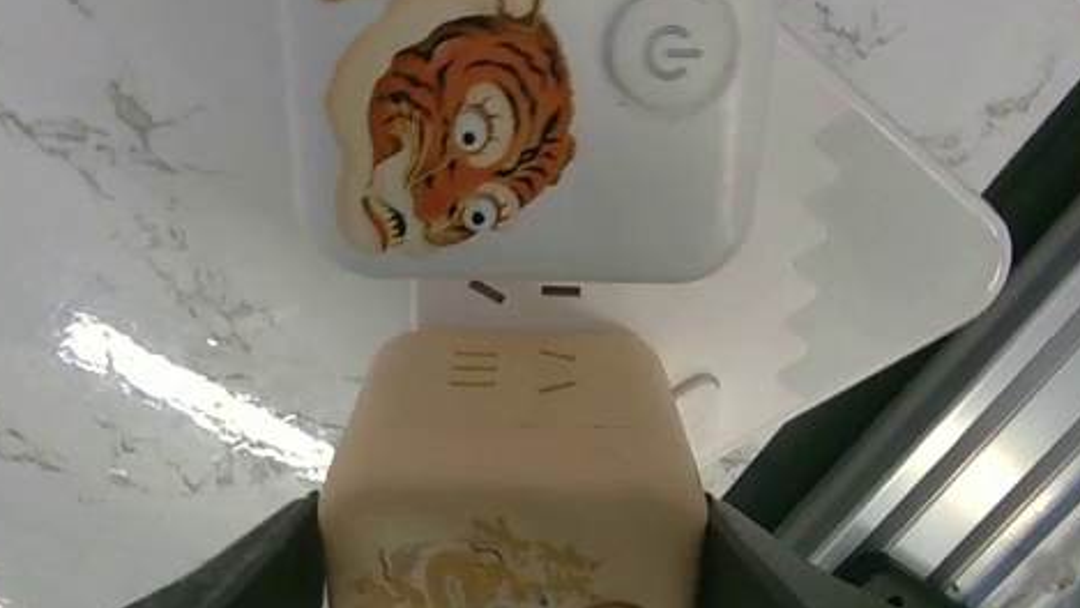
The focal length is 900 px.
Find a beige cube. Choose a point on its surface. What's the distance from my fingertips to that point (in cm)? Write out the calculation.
Where the fingertips would meet: at (504, 520), depth: about 14.9 cm
Beige cube: at (512, 500), depth: about 13.0 cm
Forward = object depth - fingertip depth = 13.0 - 14.9 = -1.9 cm
Right of the fingertips: about 0.1 cm
Down from the fingertips: about -0.5 cm
Total distance = sqrt(forward^2 + right^2 + down^2) = sqrt((-1.9)^2 + 0.1^2 + (-0.5)^2) = 2.0 cm
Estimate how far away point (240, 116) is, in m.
0.181
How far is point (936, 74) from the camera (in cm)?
20.8
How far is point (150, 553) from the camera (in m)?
0.218
